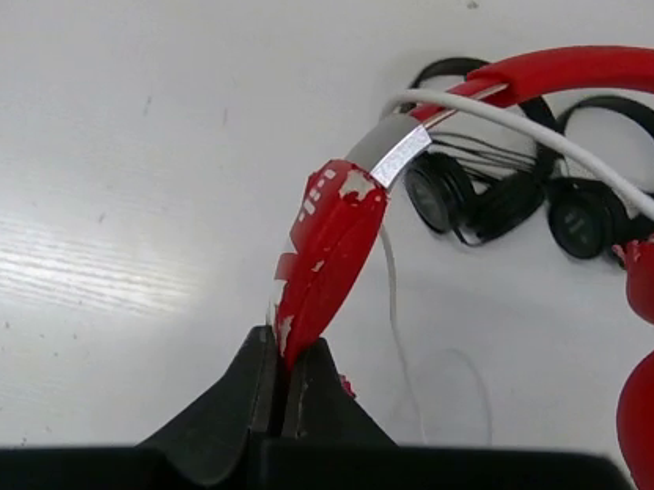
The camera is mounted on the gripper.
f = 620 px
How much extra distance from the camera does the surface at column 274, row 258 have compared with the surface at column 403, row 115 in inches? Round it. Just the number. Answer: 16
whether the red headband at pixel column 330, row 247 is farther from the viewer than the surface at column 231, row 303
Write 1 for yes and 0 for no. Answer: 0
Work out whether the surface at column 621, row 437 or the surface at column 150, row 38 is the more distant one. Answer: surface at column 150, row 38
Camera distance of the surface at column 205, row 294 in inches? Round it. Just the number. Answer: 20
What's the range from the camera to the surface at column 456, row 427 in inches? Round it. Just the number. Answer: 22
